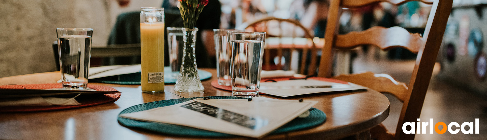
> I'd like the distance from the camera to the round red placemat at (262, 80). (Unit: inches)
Its depth is about 43.5 in.
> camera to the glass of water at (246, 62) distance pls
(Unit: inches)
I'd say 31.7 in.
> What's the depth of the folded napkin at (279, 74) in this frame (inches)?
Somewhere near 46.2 in.
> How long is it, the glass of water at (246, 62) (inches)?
That's around 5.5 in.
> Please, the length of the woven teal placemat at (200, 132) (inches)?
Probably 12.9 in.
